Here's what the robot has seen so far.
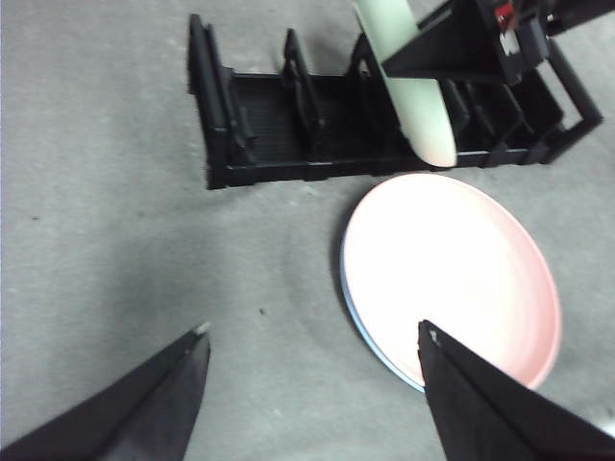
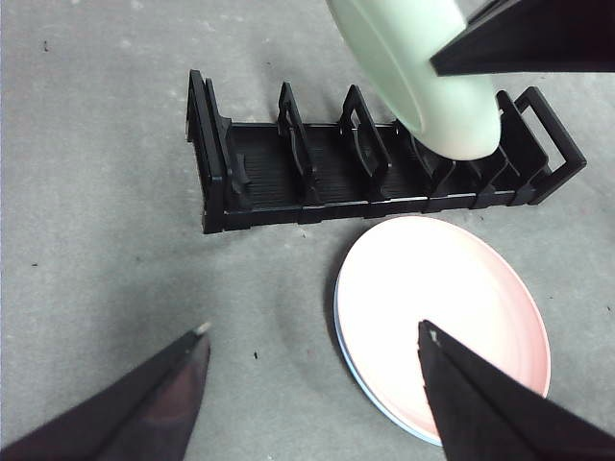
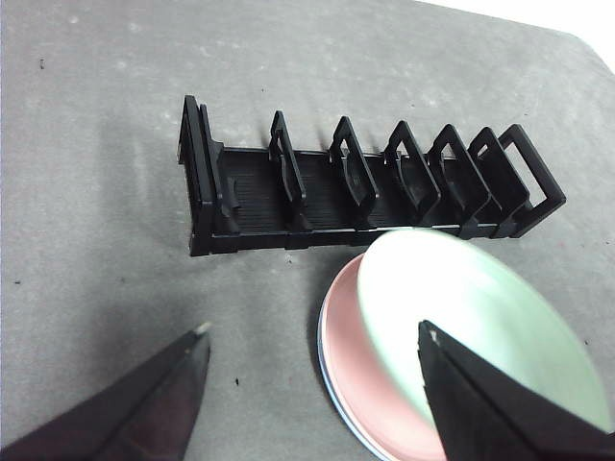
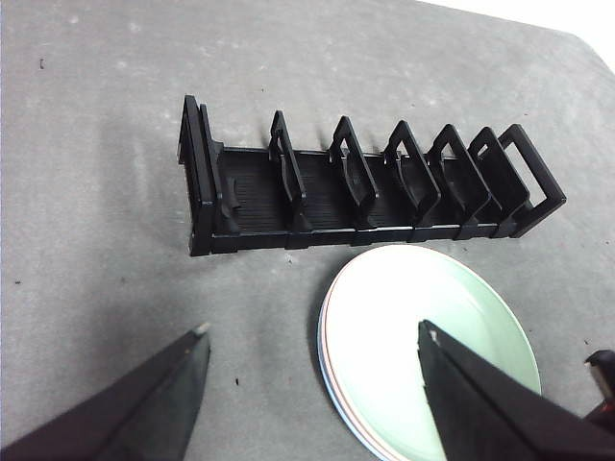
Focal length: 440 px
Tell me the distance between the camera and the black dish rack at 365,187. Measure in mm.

408

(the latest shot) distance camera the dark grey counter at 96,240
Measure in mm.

365

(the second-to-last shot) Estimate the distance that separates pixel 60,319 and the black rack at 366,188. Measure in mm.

271

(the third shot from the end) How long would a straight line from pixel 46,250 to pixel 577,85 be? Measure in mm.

783

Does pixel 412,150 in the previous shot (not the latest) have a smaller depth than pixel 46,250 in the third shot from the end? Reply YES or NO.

NO

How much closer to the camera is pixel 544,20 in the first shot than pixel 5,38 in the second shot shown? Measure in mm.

176

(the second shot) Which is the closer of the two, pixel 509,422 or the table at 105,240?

pixel 509,422

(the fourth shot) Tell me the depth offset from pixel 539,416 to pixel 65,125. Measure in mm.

342

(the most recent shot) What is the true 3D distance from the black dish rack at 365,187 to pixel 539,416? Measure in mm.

340

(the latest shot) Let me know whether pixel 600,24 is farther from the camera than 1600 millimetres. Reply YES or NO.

NO

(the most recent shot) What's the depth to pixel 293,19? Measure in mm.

649

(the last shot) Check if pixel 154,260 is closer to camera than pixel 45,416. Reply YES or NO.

NO

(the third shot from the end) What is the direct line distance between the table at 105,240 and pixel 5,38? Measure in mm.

256

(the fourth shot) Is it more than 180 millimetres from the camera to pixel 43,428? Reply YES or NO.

NO

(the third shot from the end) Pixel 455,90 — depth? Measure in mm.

177

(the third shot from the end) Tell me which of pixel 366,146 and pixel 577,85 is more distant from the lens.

pixel 577,85

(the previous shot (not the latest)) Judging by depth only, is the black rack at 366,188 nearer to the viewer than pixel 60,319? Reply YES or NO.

NO

